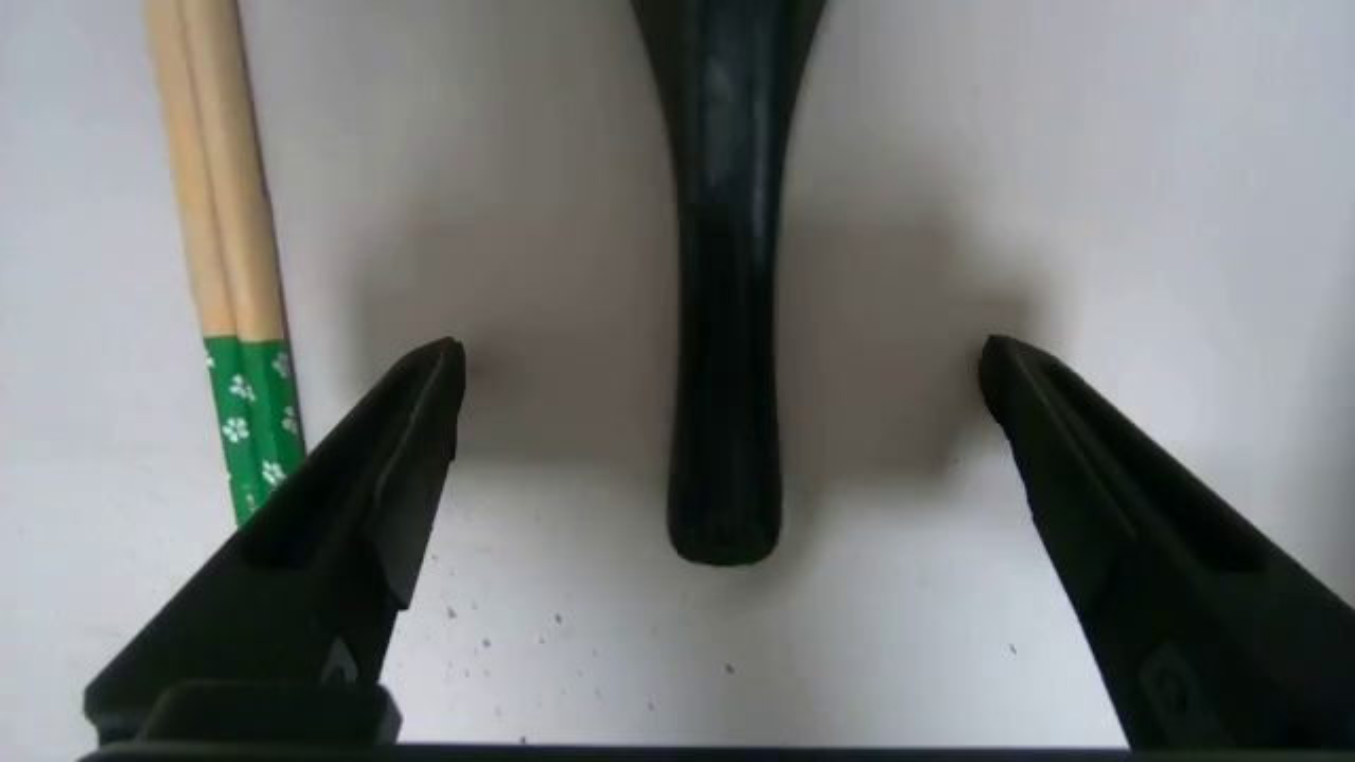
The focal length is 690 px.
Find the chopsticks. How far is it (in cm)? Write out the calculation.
Pixel: (223, 233)
Edges: (186, 263), (276, 248)
Apparent size = √((276 − 186)² + (263 − 248)²) = 91 px
Physical size ≈ 1.5 cm
Distance = focal length × physical size / apparent size = 690 × 1.5 / 91 = 11.4 cm
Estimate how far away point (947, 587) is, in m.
0.136
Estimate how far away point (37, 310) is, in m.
0.124
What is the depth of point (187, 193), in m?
0.117
